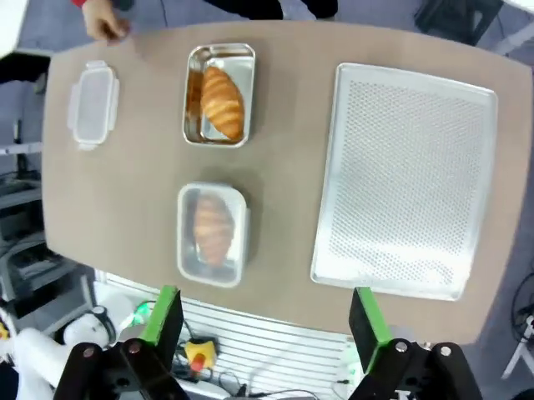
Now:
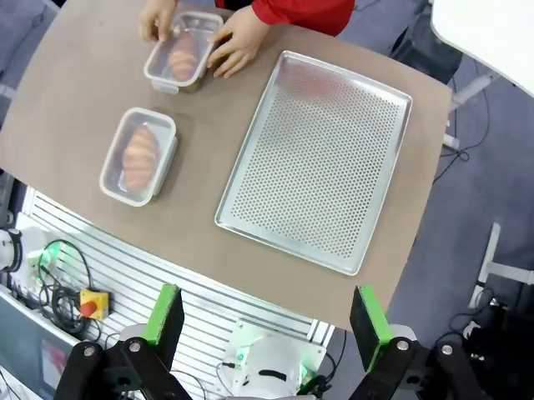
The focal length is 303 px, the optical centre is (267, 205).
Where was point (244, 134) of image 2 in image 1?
[320, 179]
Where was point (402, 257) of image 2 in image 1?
[499, 270]
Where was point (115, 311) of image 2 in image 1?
[222, 352]
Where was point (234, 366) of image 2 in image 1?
[348, 382]
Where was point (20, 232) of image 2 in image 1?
[104, 308]
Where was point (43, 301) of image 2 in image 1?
hidden
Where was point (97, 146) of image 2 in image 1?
[157, 220]
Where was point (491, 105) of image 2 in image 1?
out of view
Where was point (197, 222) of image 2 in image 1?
[292, 280]
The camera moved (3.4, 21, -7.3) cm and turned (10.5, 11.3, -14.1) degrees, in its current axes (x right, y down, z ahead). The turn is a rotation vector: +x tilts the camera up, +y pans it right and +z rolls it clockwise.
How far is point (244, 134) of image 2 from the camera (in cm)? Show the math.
Match in image 1: (320, 179)
Lens distortion: small
Without the rotation = (320, 179) rotated by (-10.5, -11.3, 14.1) degrees = (258, 241)
Shift in y = 241 - 134 = 107 px
Pixels from centre = 241 - 205 = 36 px
Depth = (focal length * move down - pixels from centre * move ahead) / shift = (303 * 21 - 36 * (-7.3)) / 107 = (6363 - (-262.8)) / 107 = 6625.8 / 107 = 61.9 cm
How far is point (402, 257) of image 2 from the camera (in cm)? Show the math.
Match in image 1: (499, 270)
Lens distortion: too large to triangulate
Estimated depth ~ 58.1 cm
